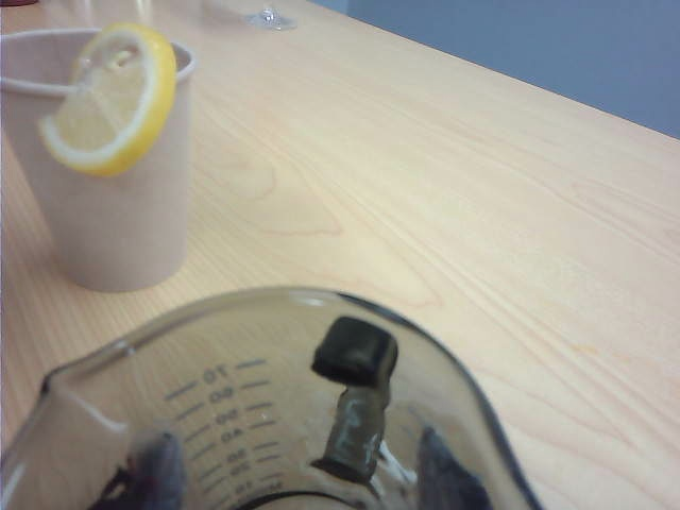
[request] the depth at the spot at (239, 249)?
[reply] About 0.245 meters.
[request] Measure how far the spot at (642, 440) and the spot at (277, 218) are from each other.
[reply] About 0.196 meters.
[request] Where along the depth axis is the spot at (277, 218), counting from the camera?
[reply] About 0.272 meters.
[request] Say how far the spot at (490, 133) is from the spot at (621, 155).
[reply] Around 0.108 meters.
[request] distance camera the spot at (525, 457)
[reply] Looks like 0.169 meters.
[request] Depth of the spot at (369, 279) minus depth of the spot at (642, 440)?
[reply] Approximately 0.058 meters.
[request] How much distance lies between the spot at (369, 279) and the spot at (525, 457), point to point?
[reply] ~0.103 meters
